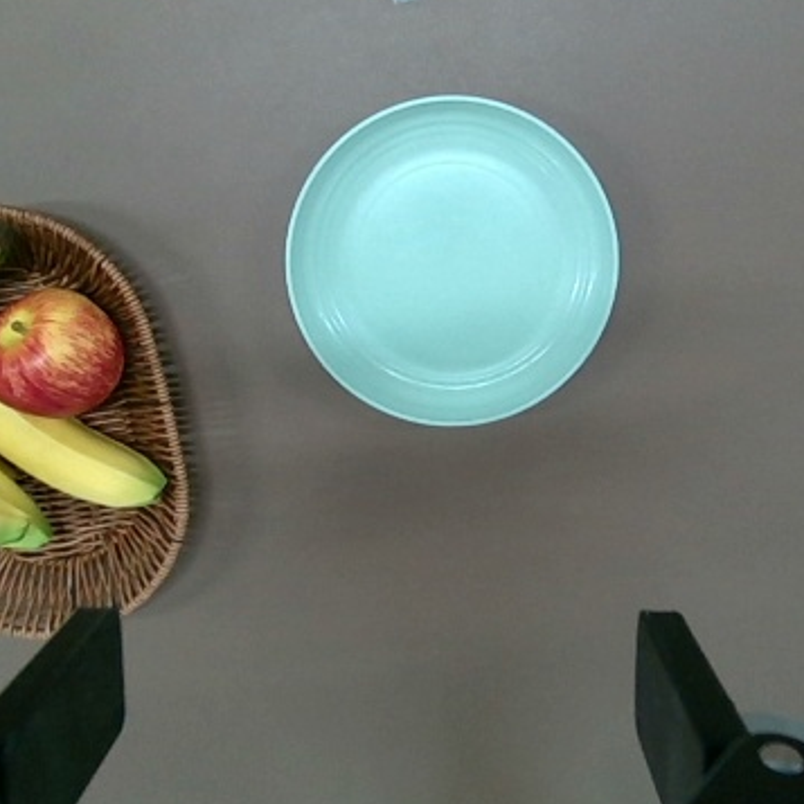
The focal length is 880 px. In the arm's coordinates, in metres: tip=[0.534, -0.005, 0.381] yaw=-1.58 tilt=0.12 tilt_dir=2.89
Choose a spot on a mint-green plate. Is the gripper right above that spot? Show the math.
Mint-green plate: pixel (453, 255)
Spot straight below the gripper: (437, 277)
Gap right in the image ≈ 0.011 m
Gap up in the image ≈ 0.013 m
Image right, in the arm's axes = (cos(yaw), sin(yaw)) = (cos(-1.58), sin(-1.58)) = (-0.009, -1.000)
Image up, in the arm's axes = (-sin(yaw), cos(yaw)) = (1.000, -0.009)
Move = gap right · image right + gap up · image up = 0.011 · (-0.009, -1.000) + 0.013 · (1.000, -0.009) = (0.013, -0.011) m
New position = tip + move = (0.534, -0.005) + (0.013, -0.011) = (0.547, -0.016) m
Length of the move = √(0.013² + (-0.011)²) = 0.017 m
Lined up (within 0.02 m)? 0.017 < 0.02, so yes
